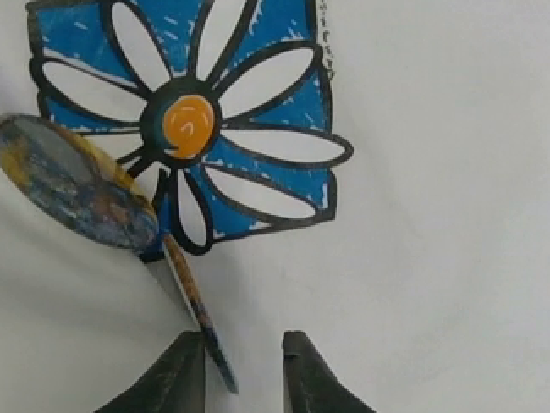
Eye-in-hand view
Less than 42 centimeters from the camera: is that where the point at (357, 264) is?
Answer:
Yes.
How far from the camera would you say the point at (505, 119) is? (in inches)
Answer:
The depth is 7.8 inches.
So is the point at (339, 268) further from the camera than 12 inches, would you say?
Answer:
No.
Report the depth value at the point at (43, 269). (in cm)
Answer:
Looks like 17.4 centimeters.
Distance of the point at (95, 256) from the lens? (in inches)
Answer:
Estimated at 6.9 inches.
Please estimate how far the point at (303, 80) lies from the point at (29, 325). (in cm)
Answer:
Somewhere around 9.9 centimeters.
